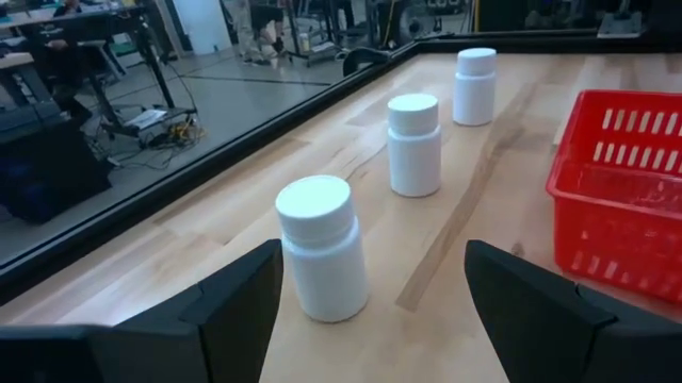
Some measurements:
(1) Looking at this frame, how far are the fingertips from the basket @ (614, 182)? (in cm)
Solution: 23.1 centimeters
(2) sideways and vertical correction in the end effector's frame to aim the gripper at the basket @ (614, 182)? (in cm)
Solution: 18.4 centimeters right / 2.0 centimeters down
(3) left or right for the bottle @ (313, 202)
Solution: left
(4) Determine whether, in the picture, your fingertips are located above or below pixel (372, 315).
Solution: above
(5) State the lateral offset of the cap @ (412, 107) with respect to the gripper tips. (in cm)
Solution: 3.6 centimeters right
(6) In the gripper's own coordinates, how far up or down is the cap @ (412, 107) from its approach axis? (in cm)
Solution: 3.1 centimeters up
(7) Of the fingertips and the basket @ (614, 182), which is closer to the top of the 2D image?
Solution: the basket @ (614, 182)
